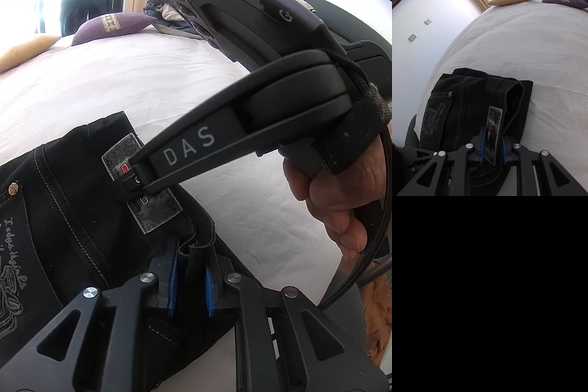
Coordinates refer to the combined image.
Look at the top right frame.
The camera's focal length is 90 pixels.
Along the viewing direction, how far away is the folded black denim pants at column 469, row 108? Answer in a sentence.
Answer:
It's roughly 14.9 cm from the lens.
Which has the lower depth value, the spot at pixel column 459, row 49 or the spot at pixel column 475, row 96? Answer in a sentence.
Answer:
The spot at pixel column 475, row 96 is closer.
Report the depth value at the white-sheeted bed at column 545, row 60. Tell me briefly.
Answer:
Close to 14.2 cm.
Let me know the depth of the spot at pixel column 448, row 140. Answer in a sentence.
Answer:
The spot at pixel column 448, row 140 sits about 15.7 cm away.
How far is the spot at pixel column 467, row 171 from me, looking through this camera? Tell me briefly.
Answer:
4.7 cm or so.
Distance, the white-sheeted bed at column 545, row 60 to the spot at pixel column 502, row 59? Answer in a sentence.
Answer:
I'd say 9.3 cm.
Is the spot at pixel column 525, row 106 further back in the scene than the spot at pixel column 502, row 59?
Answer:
No.
